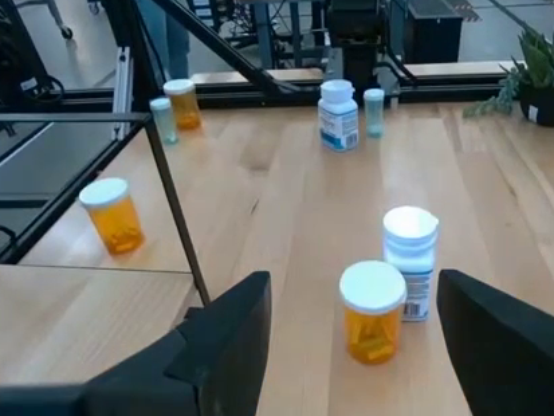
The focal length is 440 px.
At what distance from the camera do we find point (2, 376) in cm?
29.7

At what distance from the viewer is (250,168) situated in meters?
0.574

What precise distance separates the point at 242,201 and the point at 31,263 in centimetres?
22.4

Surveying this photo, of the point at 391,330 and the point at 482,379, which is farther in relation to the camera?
the point at 391,330

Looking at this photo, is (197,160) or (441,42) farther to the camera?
(441,42)

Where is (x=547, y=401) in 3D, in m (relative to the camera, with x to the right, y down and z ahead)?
(0.041, 0.030, 0.061)

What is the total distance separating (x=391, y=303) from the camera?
0.273m

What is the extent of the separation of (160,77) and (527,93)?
0.601 metres

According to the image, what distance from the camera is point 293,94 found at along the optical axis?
725mm

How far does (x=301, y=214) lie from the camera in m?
0.478

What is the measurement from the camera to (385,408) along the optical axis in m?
0.282

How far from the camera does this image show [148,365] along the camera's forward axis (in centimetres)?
6.3

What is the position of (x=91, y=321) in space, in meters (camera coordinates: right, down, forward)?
(-0.133, 0.082, 0.326)

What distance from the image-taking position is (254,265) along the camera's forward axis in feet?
1.377

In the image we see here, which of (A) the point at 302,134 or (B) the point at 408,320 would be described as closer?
(B) the point at 408,320

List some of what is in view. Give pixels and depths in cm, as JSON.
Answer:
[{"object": "amber bottle", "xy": [373, 310], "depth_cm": 27.3}, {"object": "white bottle", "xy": [411, 258], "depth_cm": 30.4}]

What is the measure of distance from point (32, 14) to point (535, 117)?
4479 mm

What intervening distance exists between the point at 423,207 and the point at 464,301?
0.389 metres
